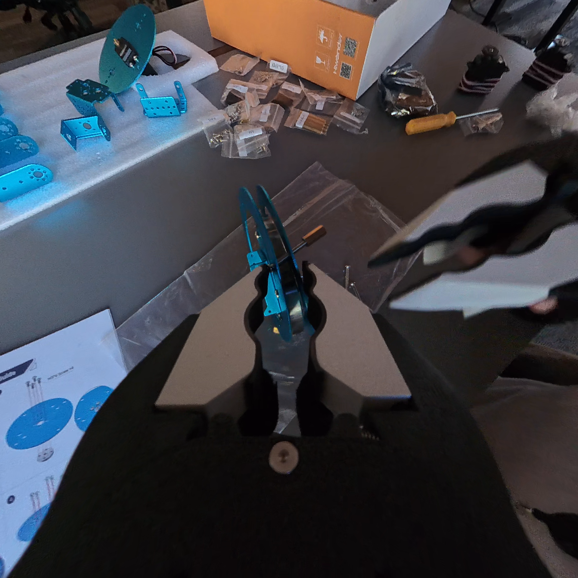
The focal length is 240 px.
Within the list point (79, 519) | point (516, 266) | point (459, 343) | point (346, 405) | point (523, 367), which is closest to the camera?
point (79, 519)

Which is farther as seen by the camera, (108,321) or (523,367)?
(523,367)

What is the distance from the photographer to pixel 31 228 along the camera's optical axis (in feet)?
0.89

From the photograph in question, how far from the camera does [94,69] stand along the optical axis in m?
0.37

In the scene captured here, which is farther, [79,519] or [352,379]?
[352,379]

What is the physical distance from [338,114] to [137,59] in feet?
0.91

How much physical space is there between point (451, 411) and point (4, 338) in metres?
0.35

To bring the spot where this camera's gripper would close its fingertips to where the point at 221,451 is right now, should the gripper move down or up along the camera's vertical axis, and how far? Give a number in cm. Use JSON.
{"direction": "down", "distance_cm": 4.8}

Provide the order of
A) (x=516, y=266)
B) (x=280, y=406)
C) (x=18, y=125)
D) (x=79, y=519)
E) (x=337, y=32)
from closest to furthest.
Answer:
(x=79, y=519) → (x=516, y=266) → (x=280, y=406) → (x=337, y=32) → (x=18, y=125)

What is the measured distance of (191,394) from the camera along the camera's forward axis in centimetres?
6.6

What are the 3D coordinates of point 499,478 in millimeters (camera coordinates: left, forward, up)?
(-44, 51, -40)

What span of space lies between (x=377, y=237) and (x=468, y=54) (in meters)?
0.41

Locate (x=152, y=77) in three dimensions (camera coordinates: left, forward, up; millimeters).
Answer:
(190, 337, 294)

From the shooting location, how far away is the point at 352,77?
0.33 m

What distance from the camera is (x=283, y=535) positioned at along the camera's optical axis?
0.04m

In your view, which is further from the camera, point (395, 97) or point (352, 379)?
point (395, 97)

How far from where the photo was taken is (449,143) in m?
0.33

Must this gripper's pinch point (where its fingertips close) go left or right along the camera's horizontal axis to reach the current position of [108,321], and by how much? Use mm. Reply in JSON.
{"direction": "left", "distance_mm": 175}

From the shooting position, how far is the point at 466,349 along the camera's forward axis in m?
0.23

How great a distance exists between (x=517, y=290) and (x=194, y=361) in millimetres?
140

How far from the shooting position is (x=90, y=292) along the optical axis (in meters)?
0.24

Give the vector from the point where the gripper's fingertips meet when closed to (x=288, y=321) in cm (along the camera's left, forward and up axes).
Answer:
(0.0, 0.2, -3.5)

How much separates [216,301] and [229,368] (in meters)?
0.04

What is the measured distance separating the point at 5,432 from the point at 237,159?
34.9 centimetres

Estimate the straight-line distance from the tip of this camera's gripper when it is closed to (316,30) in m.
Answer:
0.36

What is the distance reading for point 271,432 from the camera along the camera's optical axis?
204 millimetres

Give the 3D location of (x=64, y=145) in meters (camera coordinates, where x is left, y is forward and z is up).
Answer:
(0.289, 0.312, 0.185)
